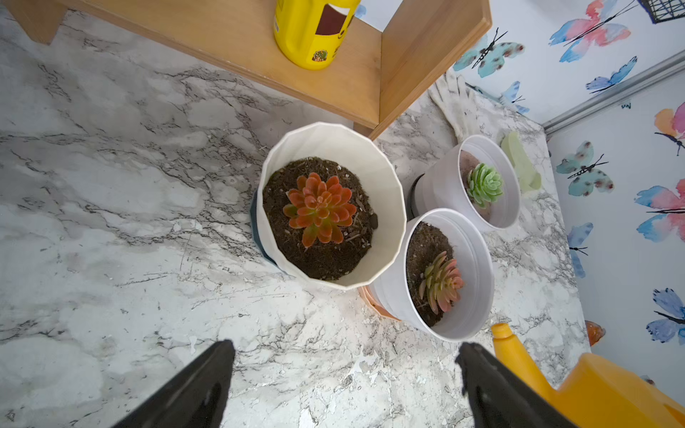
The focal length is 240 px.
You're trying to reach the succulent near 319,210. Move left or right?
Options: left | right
left
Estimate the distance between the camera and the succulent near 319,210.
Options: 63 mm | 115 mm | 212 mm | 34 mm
212 mm
